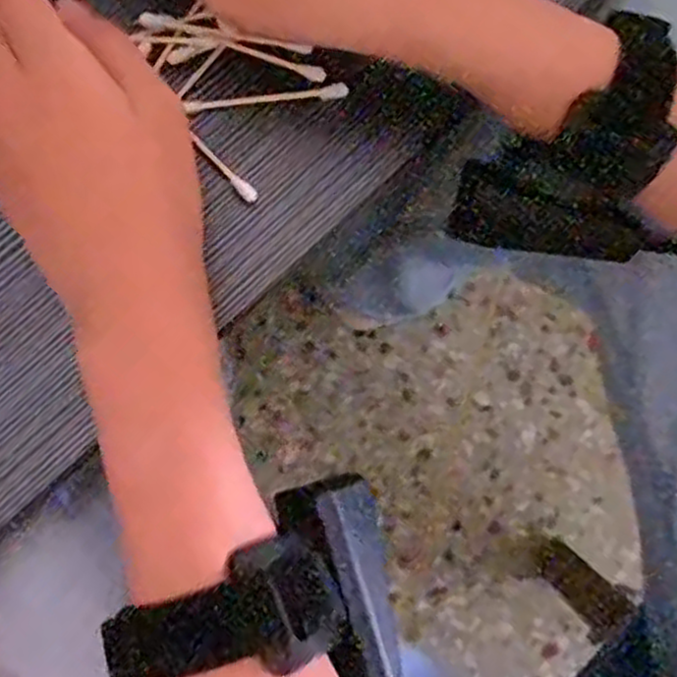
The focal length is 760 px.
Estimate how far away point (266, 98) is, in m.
0.30
